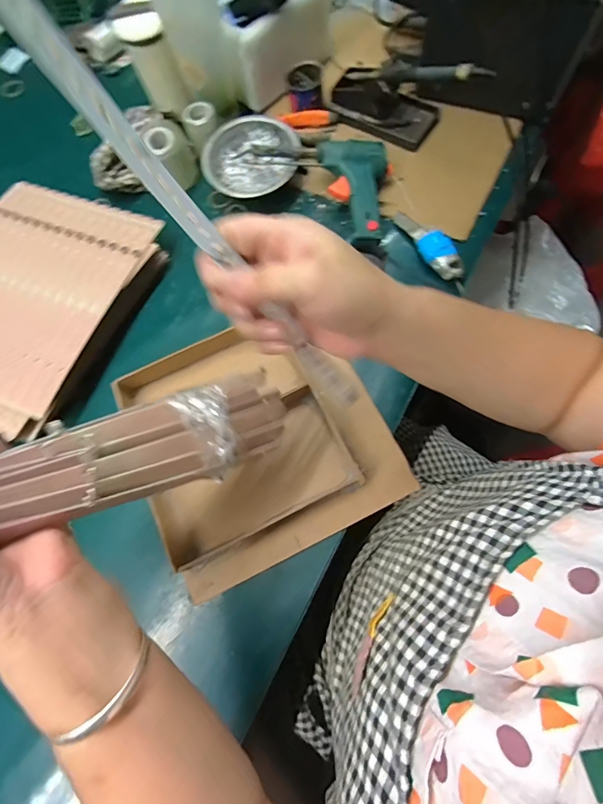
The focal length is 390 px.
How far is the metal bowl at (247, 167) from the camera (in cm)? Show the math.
Edge pixels: (202, 149), (300, 149)
Actual size ≈ 13.4 cm
Apparent size = 300 − 202 = 98 px
Distance from the camera = focal length × actual size / apparent size = 390 × 13.4 / 98 = 53.3 cm
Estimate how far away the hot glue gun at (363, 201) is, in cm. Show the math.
Edge pixels: (355, 140), (355, 246)
Actual size ≈ 13.4 cm
Apparent size = 246 − 140 = 106 px
Distance from the camera = focal length × actual size / apparent size = 390 × 13.4 / 106 = 49.3 cm
